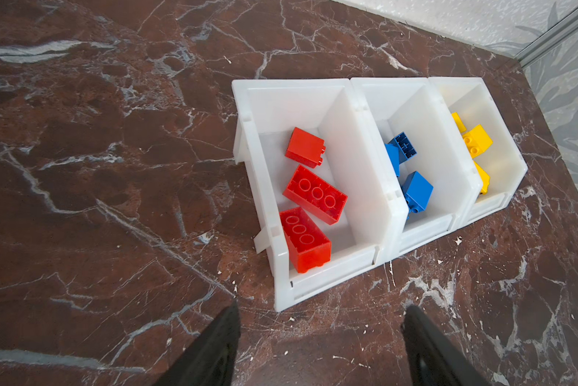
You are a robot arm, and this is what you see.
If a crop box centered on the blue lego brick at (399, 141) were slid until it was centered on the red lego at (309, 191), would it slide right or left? left
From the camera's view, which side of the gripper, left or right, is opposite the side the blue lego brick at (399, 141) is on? left
